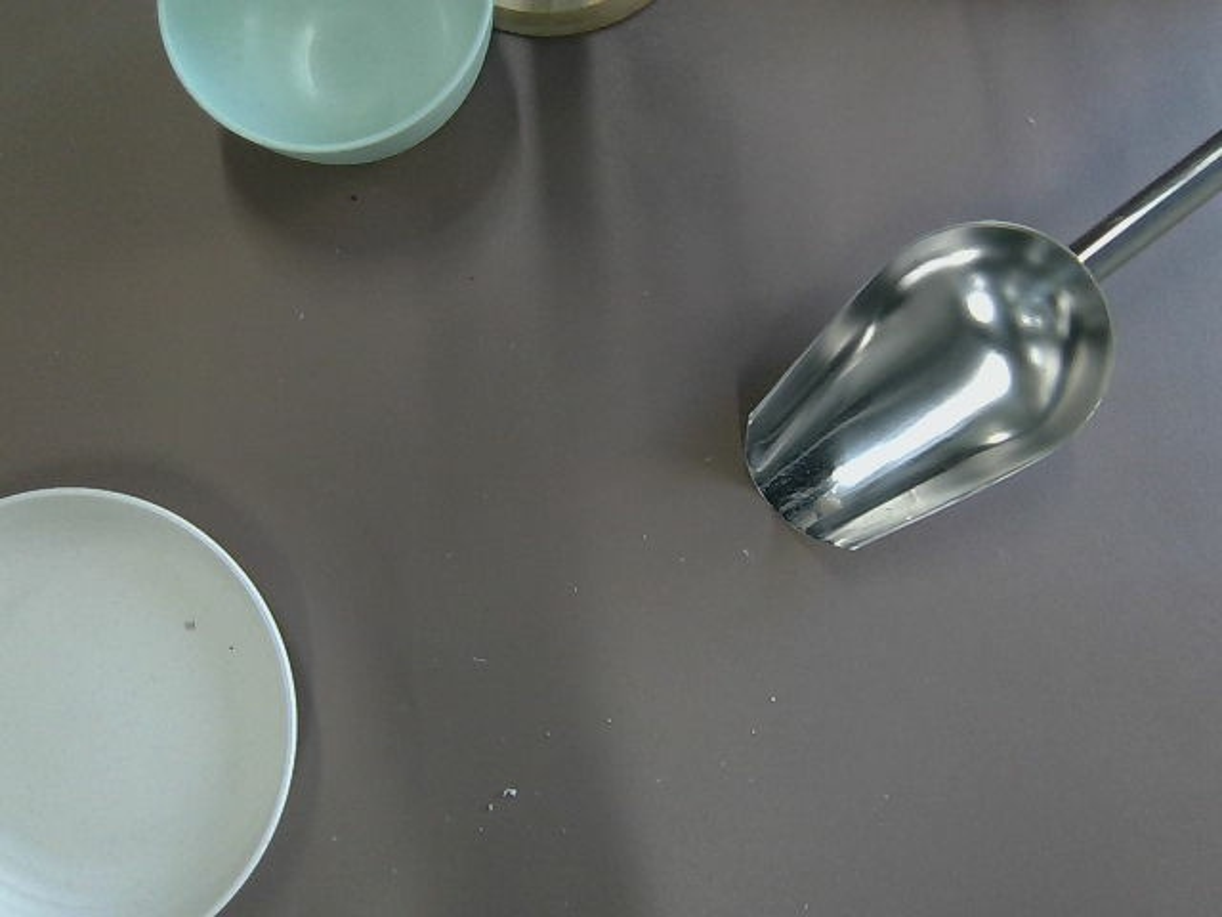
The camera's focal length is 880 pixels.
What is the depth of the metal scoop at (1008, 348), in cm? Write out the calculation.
Physical size ≈ 9.4 cm
Edges: (946, 230), (1059, 444)
Apparent size = sqrt((1059 - 946)^2 + (444 - 230)^2) = 242 px
Distance = focal length * physical size / apparent size = 880 * 9.4 / 242 = 34.2 cm
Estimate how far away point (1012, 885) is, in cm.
36.4
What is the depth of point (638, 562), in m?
0.381
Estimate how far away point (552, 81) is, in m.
0.396
